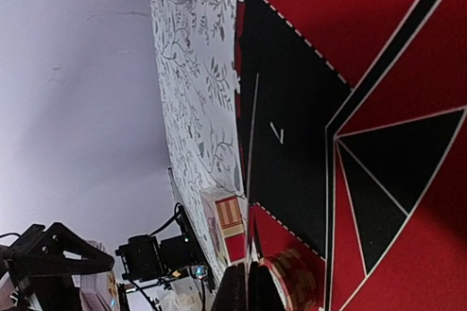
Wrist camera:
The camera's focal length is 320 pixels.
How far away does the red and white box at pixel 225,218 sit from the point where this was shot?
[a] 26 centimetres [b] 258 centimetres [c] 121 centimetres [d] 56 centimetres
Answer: a
